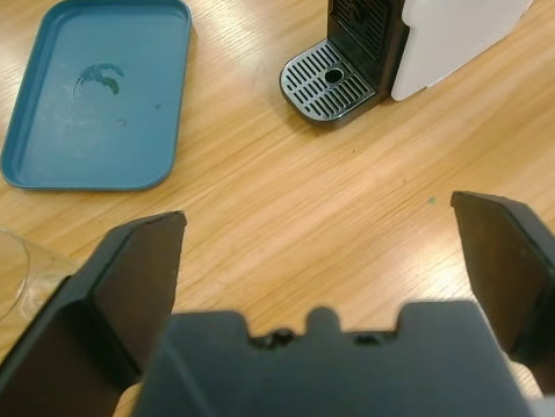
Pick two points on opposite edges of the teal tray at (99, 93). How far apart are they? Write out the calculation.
Physical size ≈ 17.4 cm
Edge pixels: (21, 83), (182, 102)
Apparent size = √((182 - 21)² + (102 - 83)²) = 162 px
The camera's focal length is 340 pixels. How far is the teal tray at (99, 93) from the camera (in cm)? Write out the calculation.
Depth = focal length · physical size / apparent size = 340 · 17.4 / 162 = 36.5 cm
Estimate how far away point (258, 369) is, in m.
0.049
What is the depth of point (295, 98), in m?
0.340
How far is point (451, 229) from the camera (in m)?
0.331
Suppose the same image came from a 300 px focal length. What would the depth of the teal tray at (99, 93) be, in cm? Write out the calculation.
Depth = focal length · physical size / apparent size = 300 · 17.4 / 162 = 32.2 cm
